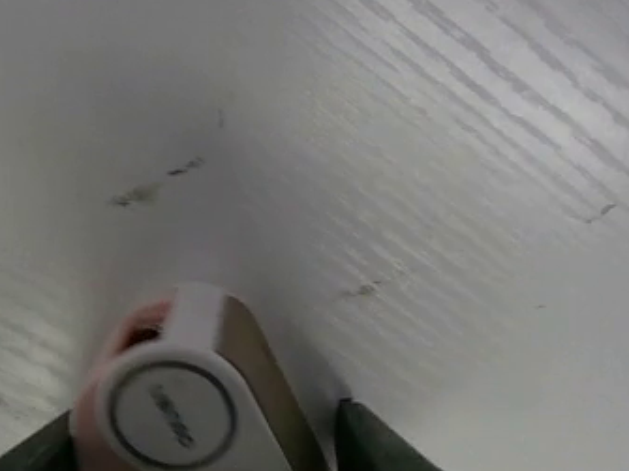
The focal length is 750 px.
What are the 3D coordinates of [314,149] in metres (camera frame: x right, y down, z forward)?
(0.000, -0.015, 0.131)

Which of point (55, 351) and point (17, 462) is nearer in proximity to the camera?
point (17, 462)

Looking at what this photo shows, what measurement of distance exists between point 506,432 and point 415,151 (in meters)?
0.061

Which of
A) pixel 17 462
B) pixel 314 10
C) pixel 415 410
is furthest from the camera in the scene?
pixel 415 410

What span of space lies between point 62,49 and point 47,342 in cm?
5.4

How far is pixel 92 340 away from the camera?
138 millimetres

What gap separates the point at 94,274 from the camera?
5.28 inches

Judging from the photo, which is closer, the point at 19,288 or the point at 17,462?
the point at 17,462

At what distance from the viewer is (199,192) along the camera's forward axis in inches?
5.17

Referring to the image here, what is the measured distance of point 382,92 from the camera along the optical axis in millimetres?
129

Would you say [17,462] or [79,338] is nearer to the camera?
[17,462]

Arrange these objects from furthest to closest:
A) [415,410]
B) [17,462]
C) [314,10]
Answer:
[415,410]
[314,10]
[17,462]

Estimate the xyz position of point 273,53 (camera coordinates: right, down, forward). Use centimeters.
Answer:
(-0.7, -3.0, 12.6)

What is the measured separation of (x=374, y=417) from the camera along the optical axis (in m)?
0.133

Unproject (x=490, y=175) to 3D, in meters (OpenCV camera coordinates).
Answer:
(0.030, -0.010, 0.135)

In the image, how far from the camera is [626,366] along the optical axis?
148mm

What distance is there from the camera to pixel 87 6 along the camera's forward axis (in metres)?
0.121

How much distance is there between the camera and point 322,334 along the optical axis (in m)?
0.141

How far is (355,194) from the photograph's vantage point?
0.439 ft

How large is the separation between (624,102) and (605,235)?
2.3cm

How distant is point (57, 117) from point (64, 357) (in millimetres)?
45

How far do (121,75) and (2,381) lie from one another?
64 millimetres
